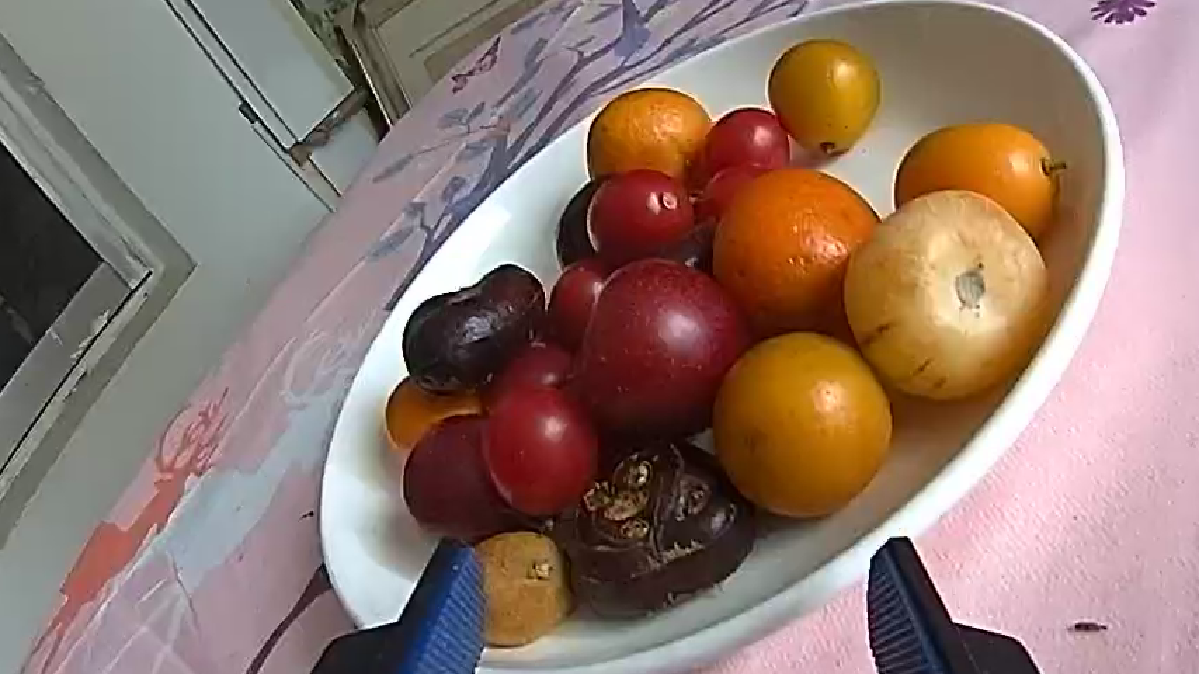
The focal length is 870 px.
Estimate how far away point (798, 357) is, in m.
0.17
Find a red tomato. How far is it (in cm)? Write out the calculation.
Position in the image: (639, 209)
Endpoints: (590, 229), (687, 195)
Apparent size = sqrt((687 - 590)^2 + (229 - 195)^2) = 103 px
Real size ≈ 3.0 cm
Depth = focal length * real size / apparent size = 870 * 3.0 / 103 = 25.3 cm
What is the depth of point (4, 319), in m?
1.12
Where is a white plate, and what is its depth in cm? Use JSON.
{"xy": [951, 63], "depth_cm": 25.3}
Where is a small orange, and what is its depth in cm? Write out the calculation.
Position in the image: (654, 127)
Endpoints: (588, 129), (704, 138)
Apparent size = sqrt((704 - 588)^2 + (138 - 129)^2) = 116 px
Real size ≈ 4.0 cm
Depth = focal length * real size / apparent size = 870 * 4.0 / 116 = 30.0 cm
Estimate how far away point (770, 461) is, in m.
0.17
